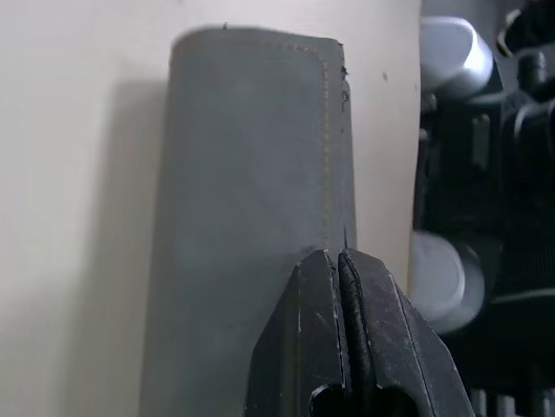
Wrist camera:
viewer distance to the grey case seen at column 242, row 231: 101 millimetres.
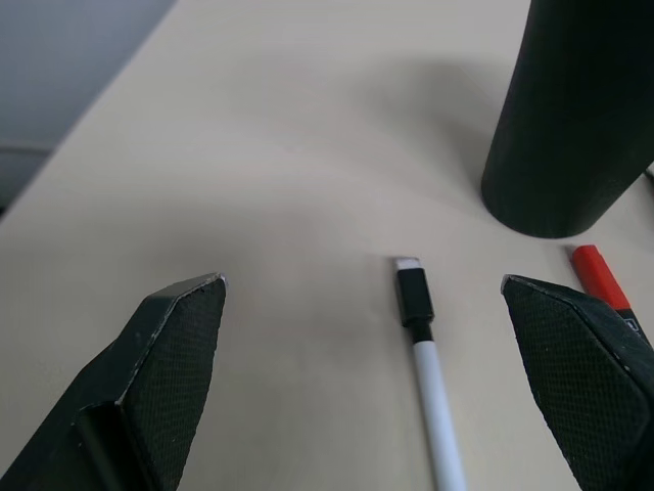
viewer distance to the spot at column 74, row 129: 263 millimetres.
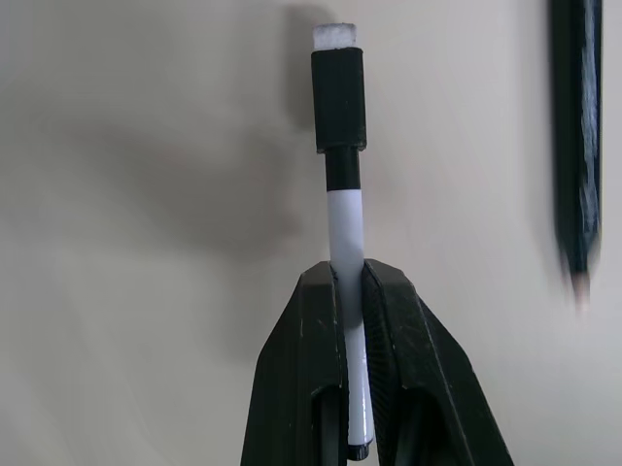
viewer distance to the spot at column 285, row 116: 109 millimetres.
